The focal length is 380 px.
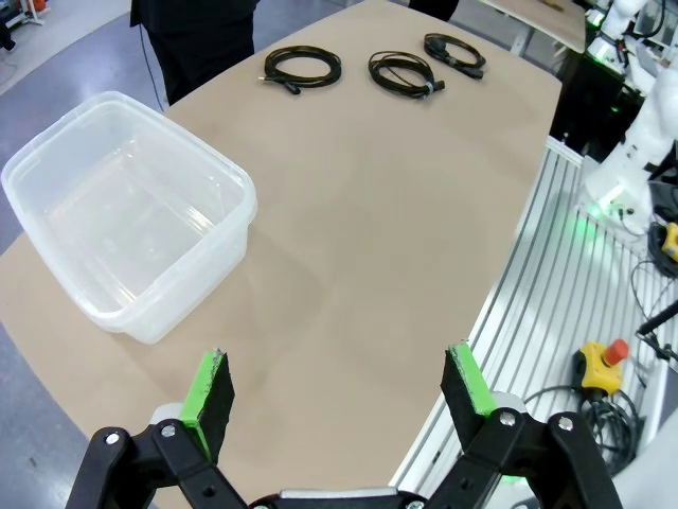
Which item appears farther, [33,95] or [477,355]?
[33,95]

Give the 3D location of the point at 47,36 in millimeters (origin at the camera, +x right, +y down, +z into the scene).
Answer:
(-2250, -1728, 1960)

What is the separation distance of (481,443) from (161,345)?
38.8cm

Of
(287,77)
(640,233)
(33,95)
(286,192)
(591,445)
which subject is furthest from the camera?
(33,95)

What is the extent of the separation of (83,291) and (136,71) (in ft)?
7.853

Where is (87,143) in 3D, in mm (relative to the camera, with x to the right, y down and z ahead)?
(-366, -170, 458)

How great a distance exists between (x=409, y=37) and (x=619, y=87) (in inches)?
51.34

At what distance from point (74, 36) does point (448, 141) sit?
10.554ft

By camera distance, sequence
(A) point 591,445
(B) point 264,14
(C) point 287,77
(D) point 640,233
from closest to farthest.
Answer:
(A) point 591,445 → (C) point 287,77 → (D) point 640,233 → (B) point 264,14

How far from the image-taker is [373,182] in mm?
548

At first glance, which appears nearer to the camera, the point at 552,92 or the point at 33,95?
the point at 552,92

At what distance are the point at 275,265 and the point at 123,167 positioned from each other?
11.54 inches

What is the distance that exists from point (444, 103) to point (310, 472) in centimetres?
65.8

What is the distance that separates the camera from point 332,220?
504 mm

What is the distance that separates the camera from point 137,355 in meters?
0.380

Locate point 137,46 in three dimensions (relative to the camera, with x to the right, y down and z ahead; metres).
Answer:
(-1.458, -1.552, 2.210)

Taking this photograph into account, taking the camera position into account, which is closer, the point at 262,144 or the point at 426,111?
the point at 262,144

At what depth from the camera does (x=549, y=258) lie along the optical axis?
703mm

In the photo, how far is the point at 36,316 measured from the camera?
1.252 ft

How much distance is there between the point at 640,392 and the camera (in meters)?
0.564

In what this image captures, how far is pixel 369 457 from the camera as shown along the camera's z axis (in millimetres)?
357

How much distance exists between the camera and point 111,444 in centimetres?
8.1

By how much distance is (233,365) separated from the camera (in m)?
0.390
